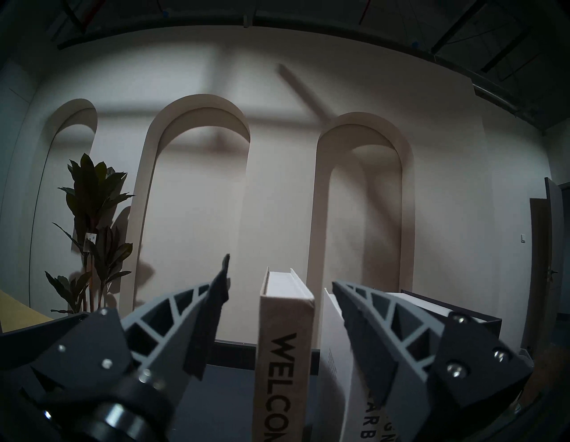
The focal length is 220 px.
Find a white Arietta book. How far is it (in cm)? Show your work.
Location: (286, 303)
Edges: (256, 354), (310, 358)
Apparent size = √((310 - 256)² + (358 - 354)²) = 54 px
True size ≈ 2.9 cm
Depth = focal length · true size / apparent size = 220 · 2.9 / 54 = 11.8 cm
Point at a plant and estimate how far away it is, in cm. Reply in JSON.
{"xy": [94, 195], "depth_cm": 121.4}
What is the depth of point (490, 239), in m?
1.55
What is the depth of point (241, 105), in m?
1.58
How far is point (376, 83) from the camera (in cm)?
167.4
